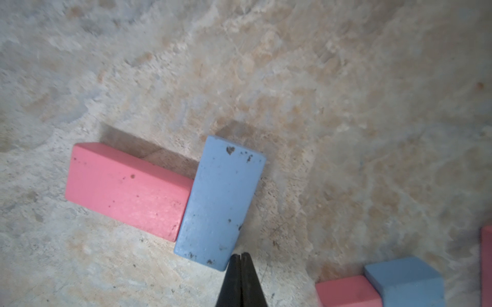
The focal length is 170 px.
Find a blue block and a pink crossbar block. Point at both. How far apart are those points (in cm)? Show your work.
Blue block: pixel (231, 165), depth: about 8.0 cm
Pink crossbar block: pixel (116, 184), depth: about 8.5 cm
Difference across the image: about 5.7 cm
Depth difference = 8.5 - 8.0 = 0.5 cm
Total distance = sqrt(difference across the image^2 + depth difference^2) = sqrt(5.7^2 + 0.5^2) = 5.7 cm
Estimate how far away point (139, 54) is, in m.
0.088
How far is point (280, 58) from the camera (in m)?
0.085
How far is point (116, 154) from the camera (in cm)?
9.0
